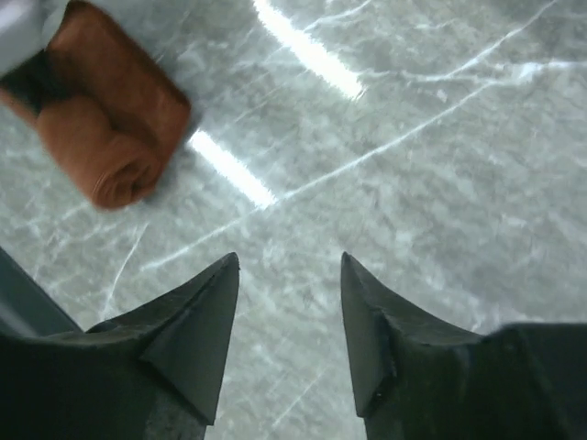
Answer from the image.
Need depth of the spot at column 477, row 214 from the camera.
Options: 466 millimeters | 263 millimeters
263 millimeters
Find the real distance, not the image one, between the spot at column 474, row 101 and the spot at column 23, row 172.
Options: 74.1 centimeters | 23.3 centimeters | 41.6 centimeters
41.6 centimeters
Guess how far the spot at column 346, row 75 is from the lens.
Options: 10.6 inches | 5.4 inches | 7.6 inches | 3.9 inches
10.6 inches
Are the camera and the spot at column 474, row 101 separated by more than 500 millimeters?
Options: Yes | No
No
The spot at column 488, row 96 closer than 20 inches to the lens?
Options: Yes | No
Yes
